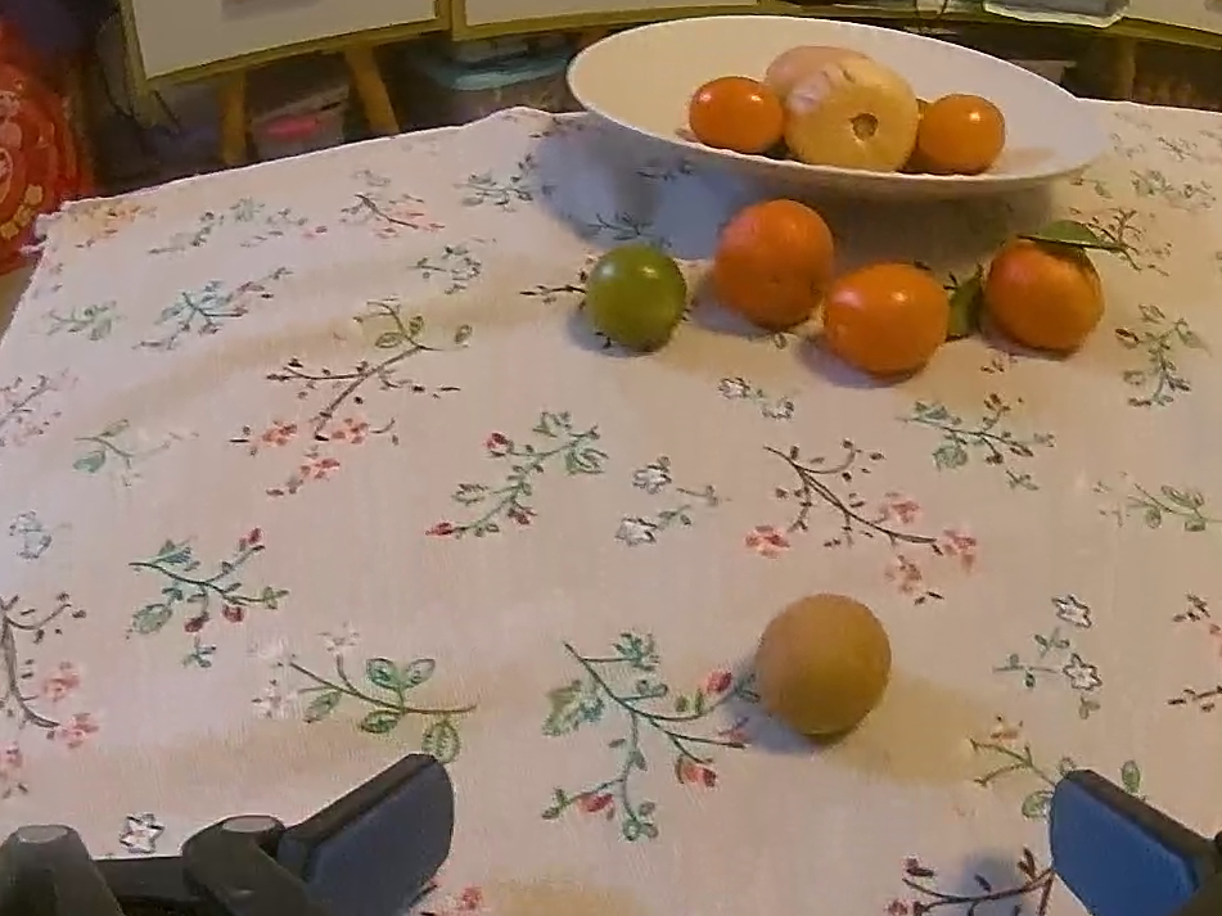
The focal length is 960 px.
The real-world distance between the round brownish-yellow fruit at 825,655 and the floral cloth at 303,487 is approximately 137 mm.
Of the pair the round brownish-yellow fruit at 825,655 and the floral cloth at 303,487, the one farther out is the floral cloth.
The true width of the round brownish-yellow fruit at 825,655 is 24 mm.
